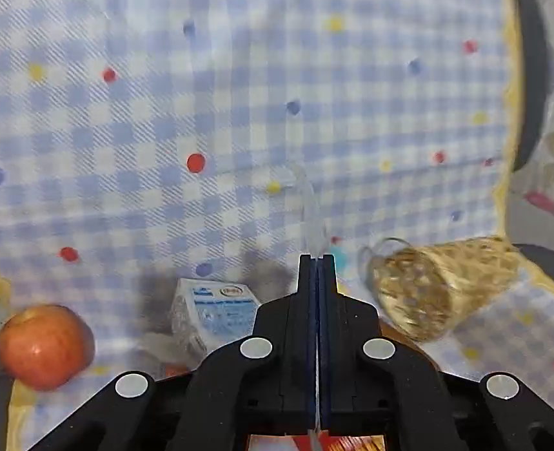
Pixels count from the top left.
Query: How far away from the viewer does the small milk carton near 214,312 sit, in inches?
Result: roughly 12.0 inches
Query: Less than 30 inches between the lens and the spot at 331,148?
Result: yes
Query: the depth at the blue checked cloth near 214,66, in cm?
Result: roughly 26.8 centimetres
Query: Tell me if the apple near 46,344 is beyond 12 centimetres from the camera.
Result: yes
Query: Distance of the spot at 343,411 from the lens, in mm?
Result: roughly 70 millimetres
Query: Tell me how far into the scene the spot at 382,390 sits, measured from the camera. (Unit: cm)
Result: roughly 7.4 centimetres
